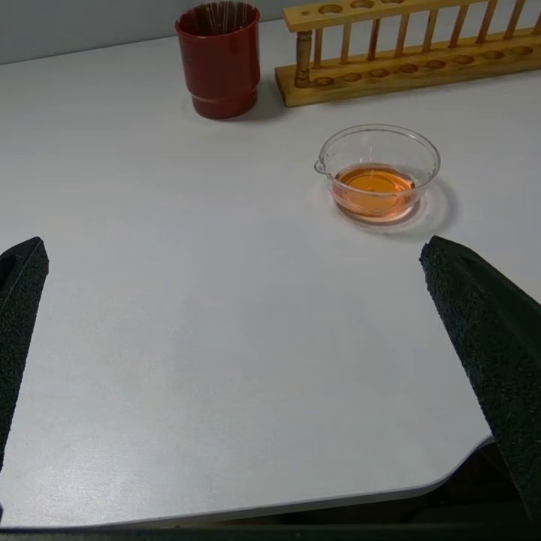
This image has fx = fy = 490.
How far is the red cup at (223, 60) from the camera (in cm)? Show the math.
Real size ≈ 7.4 cm
Endpoints: (182, 60), (258, 60)
Apparent size = 258 - 182 = 76 px
Distance from the camera = focal length × real size / apparent size = 490 × 7.4 / 76 = 47.7 cm
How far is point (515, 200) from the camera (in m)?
0.368
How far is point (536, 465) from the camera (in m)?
0.080
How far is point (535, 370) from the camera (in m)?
0.081
